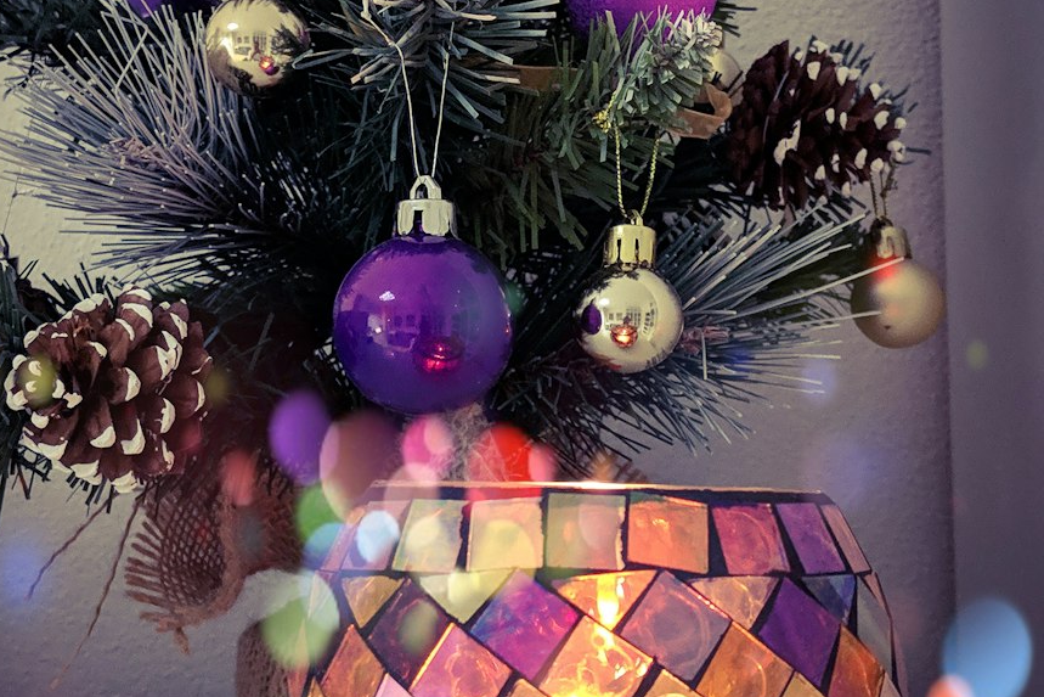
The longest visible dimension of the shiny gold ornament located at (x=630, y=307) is 4 centimeters.
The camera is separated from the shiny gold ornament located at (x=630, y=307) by 54 centimeters.
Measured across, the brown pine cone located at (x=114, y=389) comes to 5 centimeters.
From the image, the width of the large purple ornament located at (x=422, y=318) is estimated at 4 centimeters.
